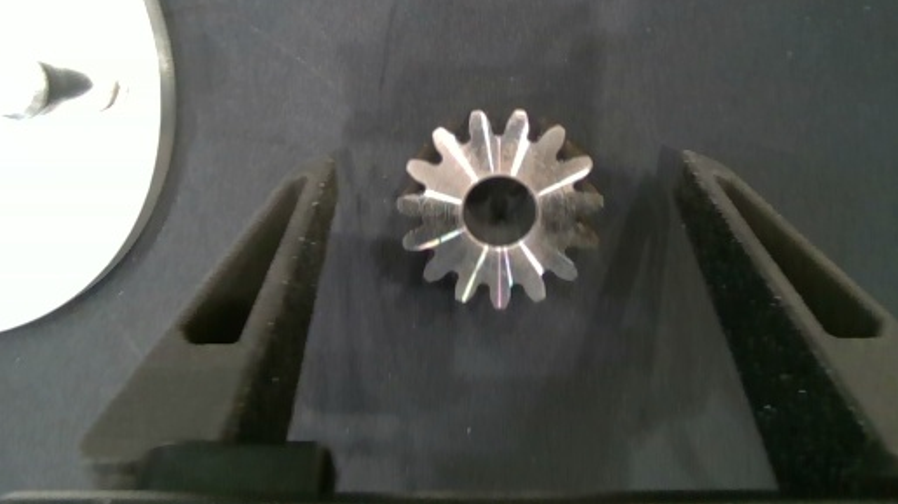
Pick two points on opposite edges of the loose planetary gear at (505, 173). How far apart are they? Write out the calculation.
Real size: about 3.6 cm
Edge pixels: (484, 285), (517, 111)
Size in pixels = sqrt((517 - 484)^2 + (285 - 111)^2) = 177 px
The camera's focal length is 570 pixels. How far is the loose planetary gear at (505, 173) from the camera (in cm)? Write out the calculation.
Depth = focal length * real size / size in pixels = 570 * 3.6 / 177 = 11.6 cm
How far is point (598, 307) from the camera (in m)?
0.144
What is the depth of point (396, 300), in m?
0.147
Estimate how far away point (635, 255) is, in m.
0.141
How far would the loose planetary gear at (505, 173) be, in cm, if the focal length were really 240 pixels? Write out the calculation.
Depth = focal length * real size / size in pixels = 240 * 3.6 / 177 = 4.9 cm
